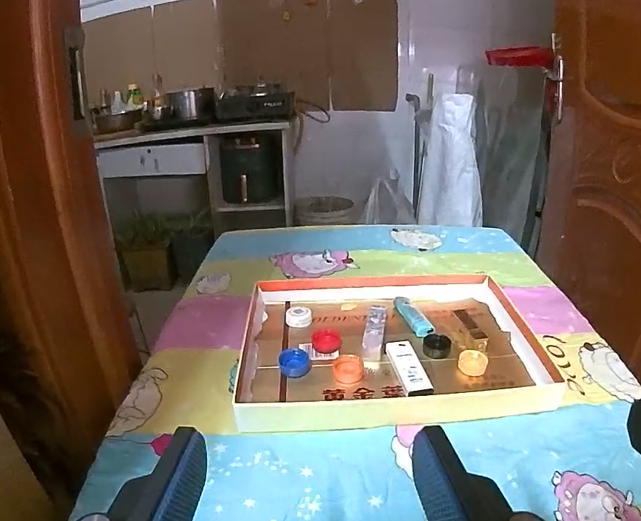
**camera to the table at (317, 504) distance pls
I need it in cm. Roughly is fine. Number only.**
29

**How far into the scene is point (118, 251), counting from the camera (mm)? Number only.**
1974

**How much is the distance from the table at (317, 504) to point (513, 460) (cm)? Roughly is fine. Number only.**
16

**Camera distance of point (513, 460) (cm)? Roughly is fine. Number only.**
32

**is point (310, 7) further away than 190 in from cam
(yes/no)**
no

